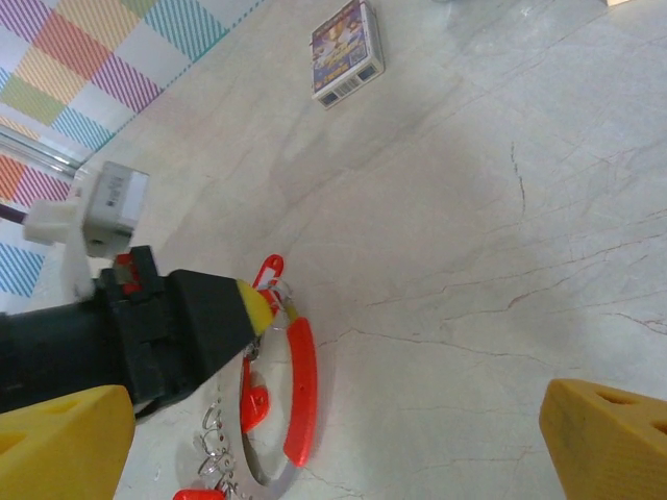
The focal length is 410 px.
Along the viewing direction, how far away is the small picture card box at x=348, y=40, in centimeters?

Maybe 32.8 centimeters.

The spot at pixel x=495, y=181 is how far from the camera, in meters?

That's 0.219 meters.

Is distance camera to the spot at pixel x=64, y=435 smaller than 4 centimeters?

no

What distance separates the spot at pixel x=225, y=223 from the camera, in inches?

Maybe 15.1 inches.

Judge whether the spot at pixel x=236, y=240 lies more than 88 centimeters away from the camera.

no

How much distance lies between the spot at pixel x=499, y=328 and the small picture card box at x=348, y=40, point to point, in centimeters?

Around 25.6 centimeters.

